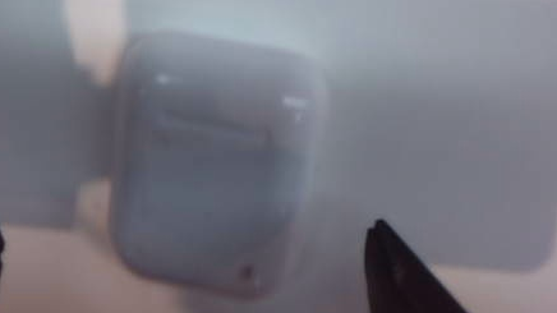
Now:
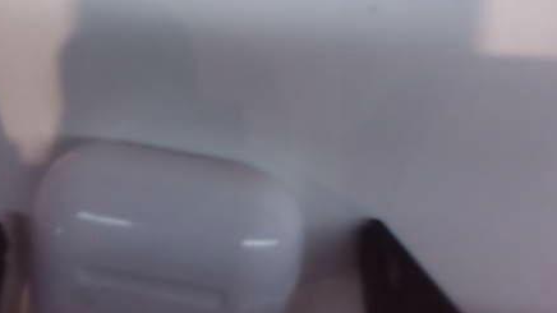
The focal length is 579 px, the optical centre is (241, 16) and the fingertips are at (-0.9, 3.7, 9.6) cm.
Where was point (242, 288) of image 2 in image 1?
[282, 128]
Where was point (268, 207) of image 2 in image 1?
[297, 74]
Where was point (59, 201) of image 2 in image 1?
[141, 68]
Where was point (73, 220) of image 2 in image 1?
[153, 81]
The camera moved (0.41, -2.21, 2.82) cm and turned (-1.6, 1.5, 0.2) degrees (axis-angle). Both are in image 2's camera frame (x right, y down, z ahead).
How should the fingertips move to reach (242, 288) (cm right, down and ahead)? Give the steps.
In image 1: (282, 128)
Lens distortion: small
Without the rotation = (282, 128) rotated by (1.6, -1.5, -0.2) degrees = (267, 111)
Shift in y = 111 − 288 = -177 px
Pixels from centre = 111 − 16 = 95 px
Depth = (focal length × move down − pixels from centre × move ahead) ÷ shift = (579 × (-2.21) − 95 × 2.82) ÷ (-177) = (-1279.59 − 267.9) ÷ (-177) = -1547.49 ÷ (-177) = 8.7 cm
Right of the camera = (x − centre x) × depth ÷ focal length = (242 − 241) × 8.7 ÷ 579 = 0.0 cm
Down from the camera = (y − centre y) × depth ÷ focal length = (288 − 16) × 8.7 ÷ 579 = 4.1 cm
From the fingertips = (right, down, depth) − fingertips = (0.0, 4.1, 8.7) − (-0.9, 3.7, 9.6) = (0.9, 0.4, -0.9) cm
If I closed now, would that point be between the fingertips? yes
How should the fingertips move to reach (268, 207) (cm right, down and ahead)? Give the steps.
In image 1: (297, 74)
Lens distortion: small
Without the rotation = (297, 74) rotated by (1.6, -1.5, -0.2) degrees = (282, 57)
Shift in y = 57 − 207 = -150 px
Pixels from centre = 57 − 16 = 41 px
Depth = (focal length × move down − pixels from centre × move ahead) ÷ shift = (579 × (-2.21) − 41 × 2.82) ÷ (-150) = (-1279.59 − 115.62) ÷ (-150) = -1395.21 ÷ (-150) = 9.3 cm
Right of the camera = (x − centre x) × depth ÷ focal length = (268 − 241) × 9.3 ÷ 579 = 0.4 cm
Down from the camera = (y − centre y) × depth ÷ focal length = (207 − 16) × 9.3 ÷ 579 = 3.1 cm
From the fingertips = (right, down, depth) − fingertips = (0.4, 3.1, 9.3) − (-0.9, 3.7, 9.6) = (1.3, -0.6, -0.3) cm
If I closed now, would that point be between the fingertips? yes
